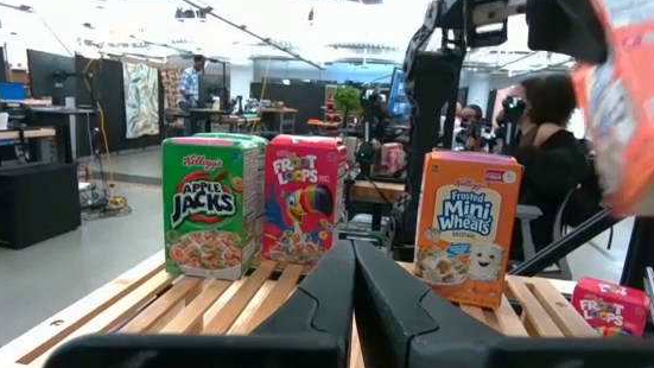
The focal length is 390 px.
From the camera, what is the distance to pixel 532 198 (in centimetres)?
182.3

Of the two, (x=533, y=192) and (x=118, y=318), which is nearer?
(x=118, y=318)

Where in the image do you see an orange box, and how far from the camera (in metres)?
(467, 227), 0.313 metres

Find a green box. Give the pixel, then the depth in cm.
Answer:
(214, 207), 33.2 cm

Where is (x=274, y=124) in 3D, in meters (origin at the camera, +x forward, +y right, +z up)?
(5.052, -0.687, 0.783)

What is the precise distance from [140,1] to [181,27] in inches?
22.95

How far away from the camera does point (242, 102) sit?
4.97 meters

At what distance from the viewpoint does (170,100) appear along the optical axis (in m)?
5.45

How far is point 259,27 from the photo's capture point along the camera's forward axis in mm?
4973

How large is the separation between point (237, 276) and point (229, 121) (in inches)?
190.57

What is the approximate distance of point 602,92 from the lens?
0.741 feet

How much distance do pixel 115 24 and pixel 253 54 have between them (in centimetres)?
183.8

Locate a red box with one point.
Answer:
(304, 201)

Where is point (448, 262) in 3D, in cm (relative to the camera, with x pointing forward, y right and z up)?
(32.1, 10.1, -6.6)

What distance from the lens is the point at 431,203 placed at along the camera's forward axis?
0.32 m

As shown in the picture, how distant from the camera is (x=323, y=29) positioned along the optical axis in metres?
4.91

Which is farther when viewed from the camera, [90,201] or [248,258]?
[90,201]

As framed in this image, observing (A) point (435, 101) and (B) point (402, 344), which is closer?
(B) point (402, 344)

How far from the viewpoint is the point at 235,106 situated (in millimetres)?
4991

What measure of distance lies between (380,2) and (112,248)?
4.02 metres
